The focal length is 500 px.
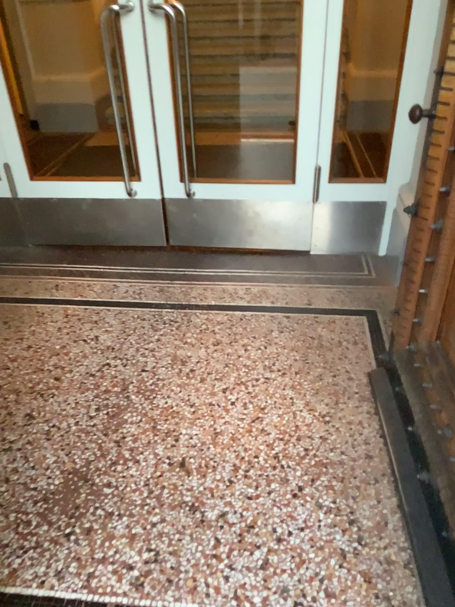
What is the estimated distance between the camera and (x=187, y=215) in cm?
288

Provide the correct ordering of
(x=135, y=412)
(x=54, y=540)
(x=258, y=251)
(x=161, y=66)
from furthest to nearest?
1. (x=258, y=251)
2. (x=161, y=66)
3. (x=135, y=412)
4. (x=54, y=540)

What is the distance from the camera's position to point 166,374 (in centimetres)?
207

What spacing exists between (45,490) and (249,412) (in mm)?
747

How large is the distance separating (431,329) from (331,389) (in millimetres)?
567

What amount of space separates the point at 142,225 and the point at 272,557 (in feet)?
6.59

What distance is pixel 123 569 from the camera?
140cm

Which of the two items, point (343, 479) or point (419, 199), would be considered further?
point (343, 479)

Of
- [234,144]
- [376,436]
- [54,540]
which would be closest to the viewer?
[54,540]

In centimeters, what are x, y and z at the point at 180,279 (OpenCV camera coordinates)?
(-25, -9, 269)

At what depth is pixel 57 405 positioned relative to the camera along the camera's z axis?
6.37 ft

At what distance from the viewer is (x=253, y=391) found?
198 cm

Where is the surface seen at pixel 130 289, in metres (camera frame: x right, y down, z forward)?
(-0.50, -0.04, 2.62)

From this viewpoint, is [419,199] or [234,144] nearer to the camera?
[419,199]

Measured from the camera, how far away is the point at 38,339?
2.30 m

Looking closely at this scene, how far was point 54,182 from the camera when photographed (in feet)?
9.25

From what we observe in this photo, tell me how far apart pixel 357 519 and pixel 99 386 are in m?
1.09

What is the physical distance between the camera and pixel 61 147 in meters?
4.75

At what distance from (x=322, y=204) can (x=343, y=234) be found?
0.74 ft

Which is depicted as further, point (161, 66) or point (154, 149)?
point (154, 149)

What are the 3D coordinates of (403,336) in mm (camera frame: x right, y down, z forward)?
(581, 131, 1647)

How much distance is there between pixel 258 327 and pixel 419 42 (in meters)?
1.51

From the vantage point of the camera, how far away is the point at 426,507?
56.6 inches
